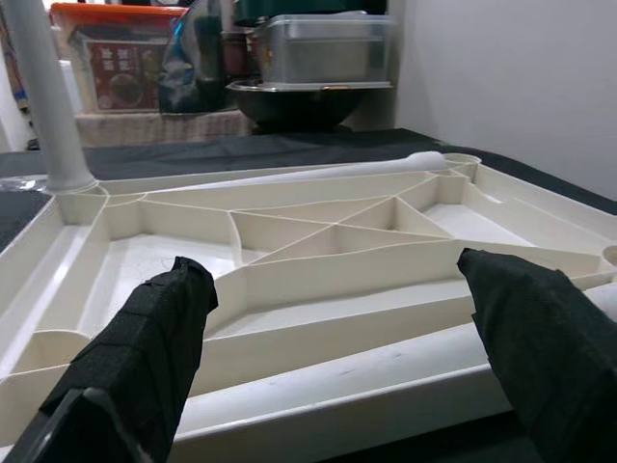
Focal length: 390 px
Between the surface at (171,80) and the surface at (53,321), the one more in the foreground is the surface at (53,321).
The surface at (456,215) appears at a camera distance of 41.2 centimeters.
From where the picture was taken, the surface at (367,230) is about 30.7 centimeters away.
